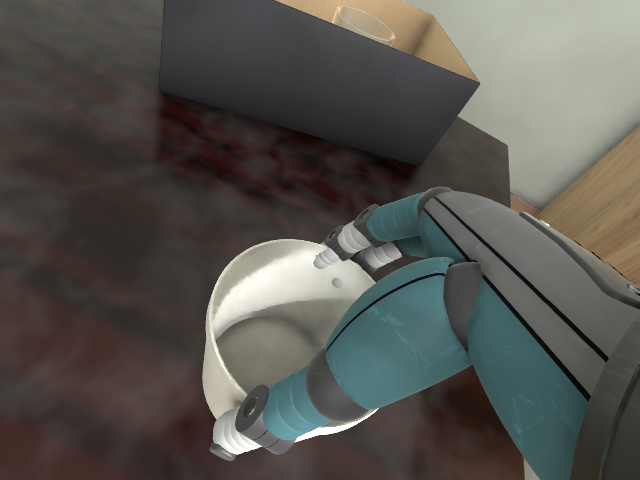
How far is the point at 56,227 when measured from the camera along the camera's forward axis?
0.24 m

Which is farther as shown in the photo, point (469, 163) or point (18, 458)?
point (469, 163)

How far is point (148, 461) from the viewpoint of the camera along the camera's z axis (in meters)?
0.18

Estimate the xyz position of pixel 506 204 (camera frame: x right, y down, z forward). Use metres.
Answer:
(0.247, -0.047, 0.494)

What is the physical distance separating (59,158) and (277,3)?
217 millimetres

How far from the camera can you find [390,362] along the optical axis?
7.8cm

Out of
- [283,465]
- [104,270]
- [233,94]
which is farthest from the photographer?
[233,94]

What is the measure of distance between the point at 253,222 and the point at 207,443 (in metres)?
0.17

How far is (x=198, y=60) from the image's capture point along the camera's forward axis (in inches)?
13.92

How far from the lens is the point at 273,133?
15.74 inches

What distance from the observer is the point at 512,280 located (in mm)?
66

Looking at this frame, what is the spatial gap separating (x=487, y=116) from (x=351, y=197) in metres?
0.56

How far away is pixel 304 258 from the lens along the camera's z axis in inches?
6.86

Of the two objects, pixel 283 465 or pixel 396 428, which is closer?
pixel 283 465

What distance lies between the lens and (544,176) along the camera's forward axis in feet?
2.70

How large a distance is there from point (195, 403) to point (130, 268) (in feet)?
0.32

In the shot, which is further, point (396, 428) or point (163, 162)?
point (163, 162)

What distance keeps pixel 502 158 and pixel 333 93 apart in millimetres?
338

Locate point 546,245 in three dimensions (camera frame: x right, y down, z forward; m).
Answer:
(0.043, 0.001, 0.071)

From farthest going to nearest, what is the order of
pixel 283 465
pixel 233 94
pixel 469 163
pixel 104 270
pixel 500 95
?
pixel 500 95 > pixel 469 163 > pixel 233 94 > pixel 104 270 > pixel 283 465

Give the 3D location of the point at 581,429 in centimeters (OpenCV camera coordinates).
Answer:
(3.1, 2.2, 4.4)

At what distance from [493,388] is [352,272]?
0.372 ft

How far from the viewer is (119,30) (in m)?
0.41
